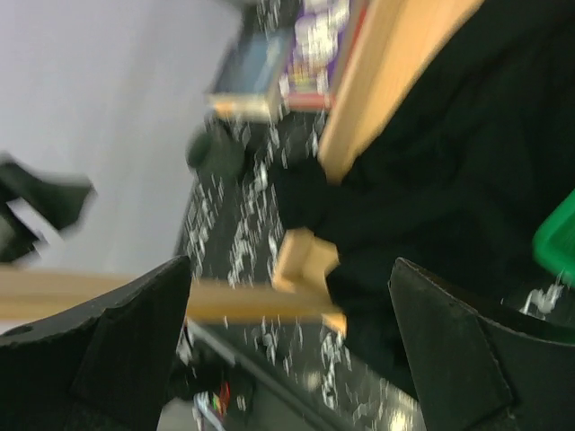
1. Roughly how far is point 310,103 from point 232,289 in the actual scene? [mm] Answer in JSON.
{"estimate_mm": 375}
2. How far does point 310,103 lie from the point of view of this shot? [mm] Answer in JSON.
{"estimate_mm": 598}
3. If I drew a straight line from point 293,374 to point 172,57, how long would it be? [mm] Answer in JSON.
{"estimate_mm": 694}
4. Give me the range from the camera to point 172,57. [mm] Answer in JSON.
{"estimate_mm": 770}
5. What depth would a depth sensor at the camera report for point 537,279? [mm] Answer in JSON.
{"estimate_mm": 355}
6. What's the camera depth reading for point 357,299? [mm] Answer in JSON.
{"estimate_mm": 395}
